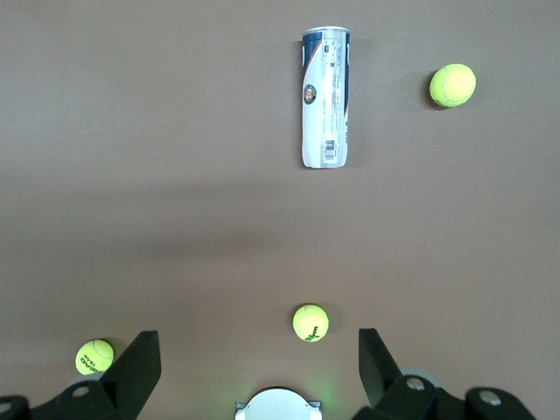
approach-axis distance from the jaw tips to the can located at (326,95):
38.6 cm
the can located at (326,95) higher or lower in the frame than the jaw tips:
higher
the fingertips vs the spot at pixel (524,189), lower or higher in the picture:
lower
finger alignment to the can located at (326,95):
8.4 cm to the right, then 19.6 cm up
